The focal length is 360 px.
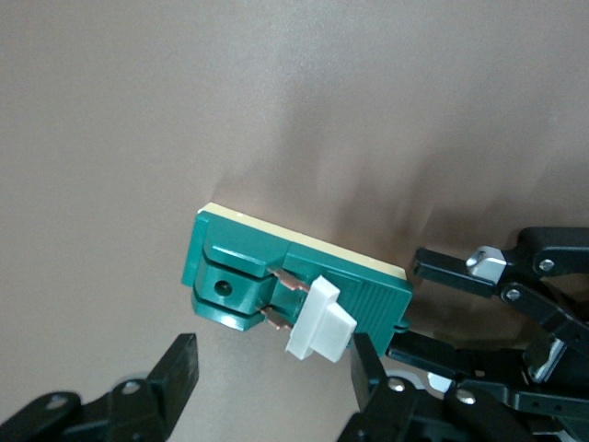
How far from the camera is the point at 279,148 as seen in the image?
0.624 ft

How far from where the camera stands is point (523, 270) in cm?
15.3

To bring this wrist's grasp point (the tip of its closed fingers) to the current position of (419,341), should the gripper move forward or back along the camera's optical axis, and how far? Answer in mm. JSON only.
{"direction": "forward", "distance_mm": 25}

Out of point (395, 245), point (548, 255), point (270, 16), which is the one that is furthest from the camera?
point (395, 245)

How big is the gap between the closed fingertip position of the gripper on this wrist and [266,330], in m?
0.064

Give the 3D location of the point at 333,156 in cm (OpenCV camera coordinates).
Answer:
(1.9, -3.5, 18.7)

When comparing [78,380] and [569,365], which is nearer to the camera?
[569,365]

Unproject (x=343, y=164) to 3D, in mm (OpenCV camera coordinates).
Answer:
(25, -31, 188)

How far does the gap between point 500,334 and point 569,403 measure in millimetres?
51

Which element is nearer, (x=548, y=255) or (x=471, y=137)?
(x=548, y=255)

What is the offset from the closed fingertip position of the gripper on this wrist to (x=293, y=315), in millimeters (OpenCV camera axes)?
(9, -12, 21)

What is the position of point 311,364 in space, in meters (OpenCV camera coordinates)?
(0.010, 0.092, 0.230)

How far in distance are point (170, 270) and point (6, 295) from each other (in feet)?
0.428

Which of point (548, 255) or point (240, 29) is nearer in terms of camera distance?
point (548, 255)

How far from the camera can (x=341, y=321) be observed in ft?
0.512

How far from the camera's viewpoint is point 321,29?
170mm

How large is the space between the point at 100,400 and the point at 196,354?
47mm

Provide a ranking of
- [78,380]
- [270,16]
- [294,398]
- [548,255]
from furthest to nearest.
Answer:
[78,380] → [294,398] → [270,16] → [548,255]

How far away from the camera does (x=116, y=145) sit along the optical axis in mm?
203

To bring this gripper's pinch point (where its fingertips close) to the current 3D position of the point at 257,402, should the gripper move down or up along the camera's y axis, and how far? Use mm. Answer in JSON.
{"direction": "down", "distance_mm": 66}

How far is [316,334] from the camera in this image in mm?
161

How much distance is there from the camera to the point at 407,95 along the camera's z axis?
0.173m

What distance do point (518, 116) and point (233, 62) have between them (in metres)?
0.142

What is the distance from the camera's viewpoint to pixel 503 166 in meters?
0.177

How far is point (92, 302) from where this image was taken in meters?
0.240

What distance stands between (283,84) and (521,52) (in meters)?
0.111

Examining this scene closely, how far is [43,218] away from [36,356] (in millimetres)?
114
